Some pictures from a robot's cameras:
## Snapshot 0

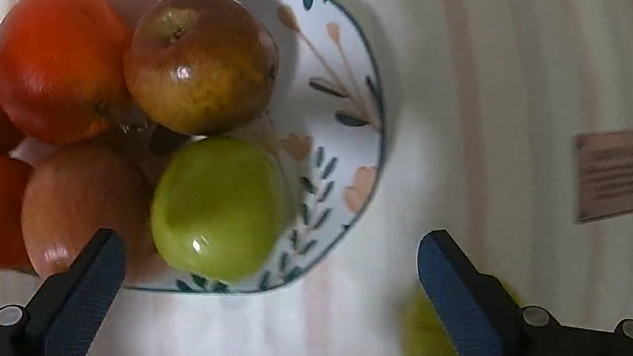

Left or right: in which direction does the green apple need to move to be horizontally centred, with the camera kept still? right
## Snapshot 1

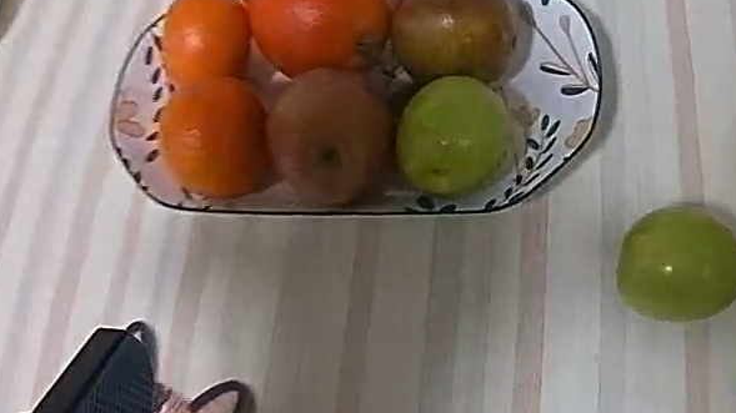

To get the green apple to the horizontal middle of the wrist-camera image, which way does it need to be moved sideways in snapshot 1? left
